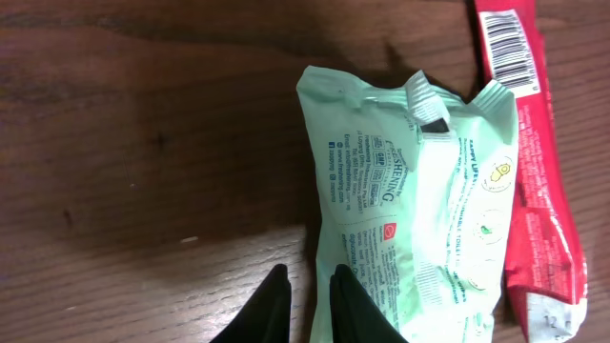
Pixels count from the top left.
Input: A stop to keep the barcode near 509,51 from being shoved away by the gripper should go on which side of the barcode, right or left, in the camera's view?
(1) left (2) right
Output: 2
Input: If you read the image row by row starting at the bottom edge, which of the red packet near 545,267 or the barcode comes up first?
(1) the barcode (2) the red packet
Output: 2
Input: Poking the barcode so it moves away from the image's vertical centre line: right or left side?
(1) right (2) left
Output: 2
